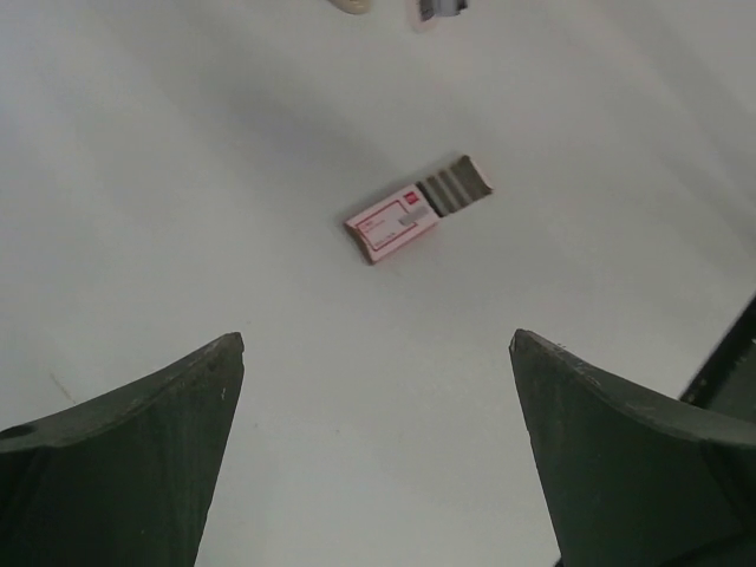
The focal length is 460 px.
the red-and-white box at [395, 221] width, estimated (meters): 0.039
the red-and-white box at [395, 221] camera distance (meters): 0.374
